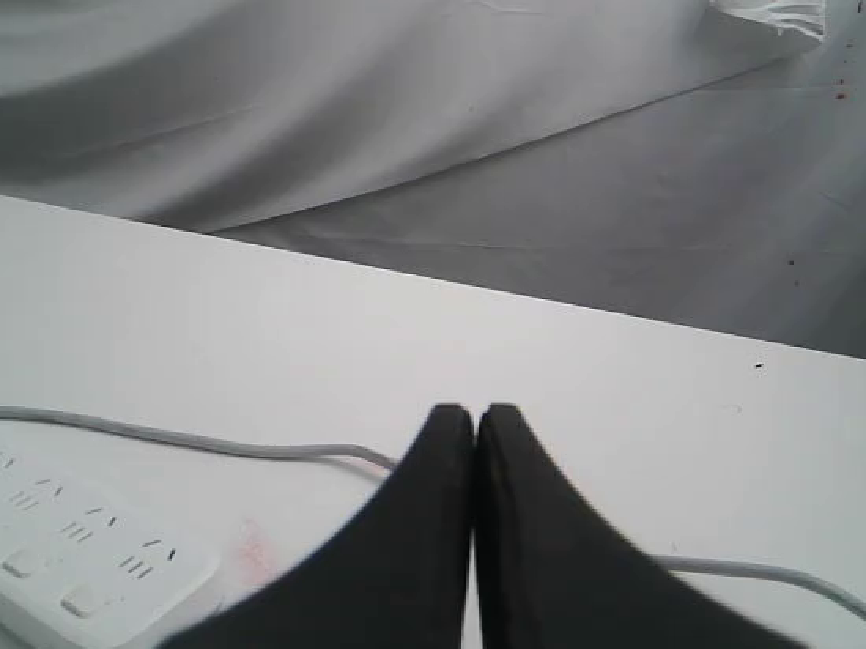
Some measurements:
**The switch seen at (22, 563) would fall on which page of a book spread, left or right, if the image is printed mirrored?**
right

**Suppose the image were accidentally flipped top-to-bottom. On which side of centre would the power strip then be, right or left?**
left

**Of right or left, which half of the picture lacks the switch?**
right

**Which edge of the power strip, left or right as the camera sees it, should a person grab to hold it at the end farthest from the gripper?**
left

